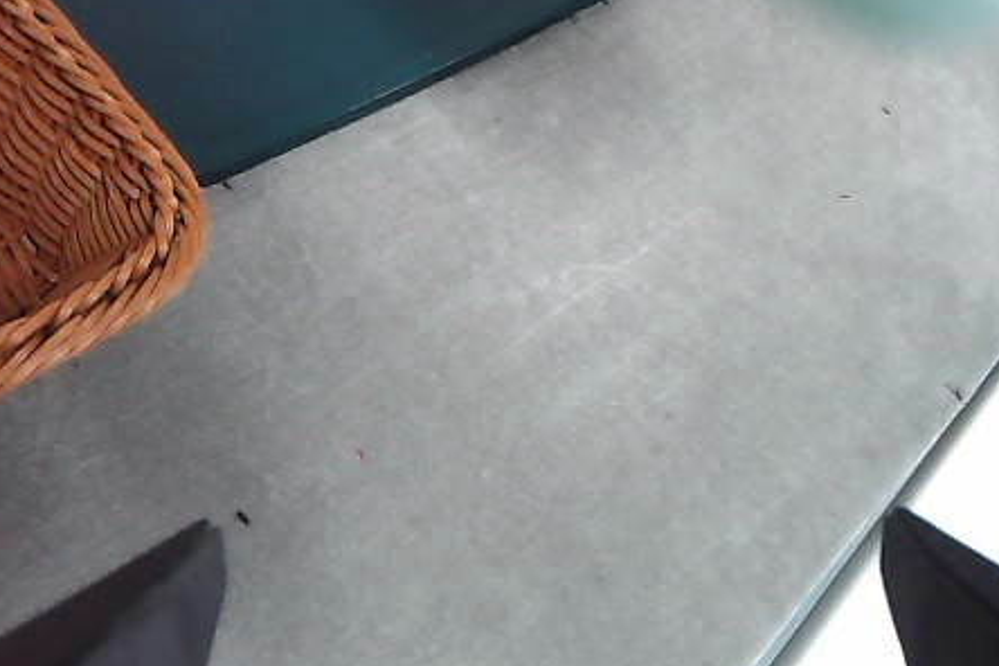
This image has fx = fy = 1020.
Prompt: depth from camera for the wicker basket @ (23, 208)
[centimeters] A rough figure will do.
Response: ~32 centimeters

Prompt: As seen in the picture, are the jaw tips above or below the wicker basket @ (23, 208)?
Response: below

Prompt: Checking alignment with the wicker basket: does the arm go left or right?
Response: left

